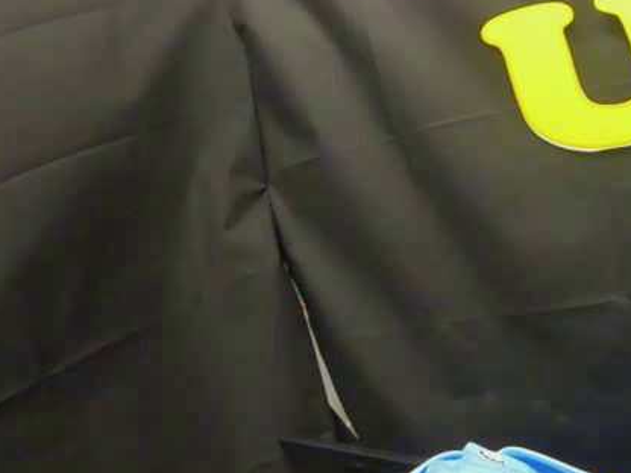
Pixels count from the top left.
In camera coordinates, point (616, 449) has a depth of twenty-eight inches.
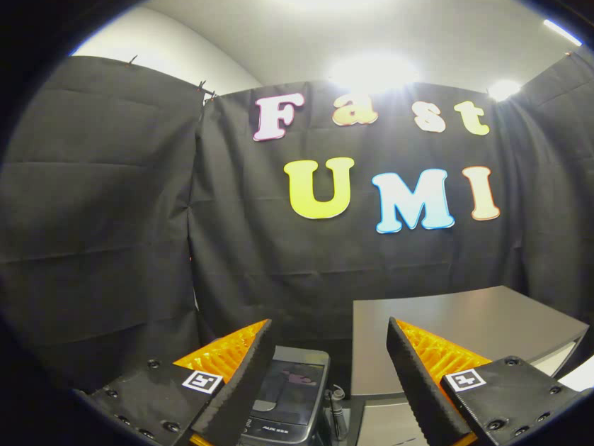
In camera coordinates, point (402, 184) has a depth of thirty-eight inches.
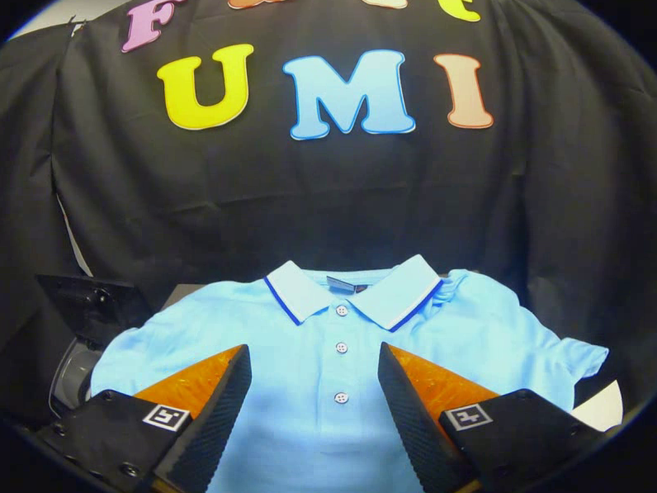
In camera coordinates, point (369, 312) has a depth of nine inches.
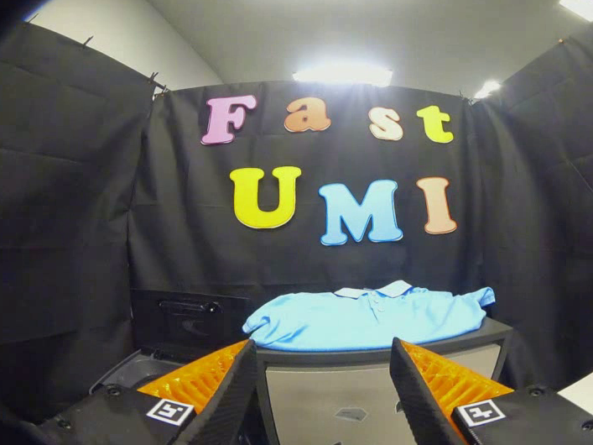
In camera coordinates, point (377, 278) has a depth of forty-four inches.
